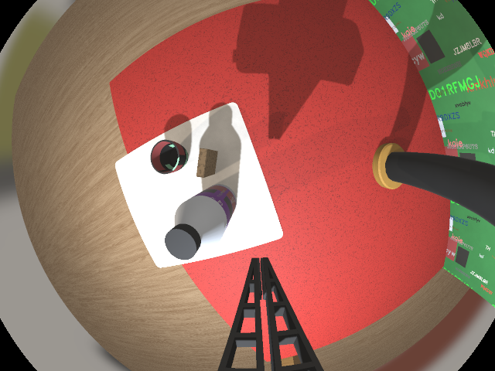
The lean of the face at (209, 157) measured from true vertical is 2 degrees.
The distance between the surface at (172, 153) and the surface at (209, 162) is 9 cm.
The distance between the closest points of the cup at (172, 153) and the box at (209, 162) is 3 cm.
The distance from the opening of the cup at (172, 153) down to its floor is 5 cm.
